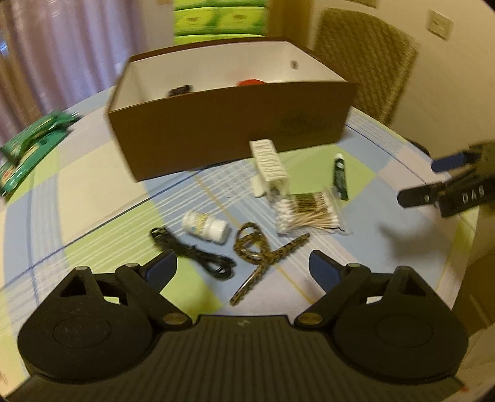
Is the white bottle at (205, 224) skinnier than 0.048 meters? yes
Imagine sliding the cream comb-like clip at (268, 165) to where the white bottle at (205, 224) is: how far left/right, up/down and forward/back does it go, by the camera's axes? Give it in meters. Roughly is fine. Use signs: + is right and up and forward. -0.07, -0.06, -0.03
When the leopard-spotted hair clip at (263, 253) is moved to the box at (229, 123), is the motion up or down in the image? up
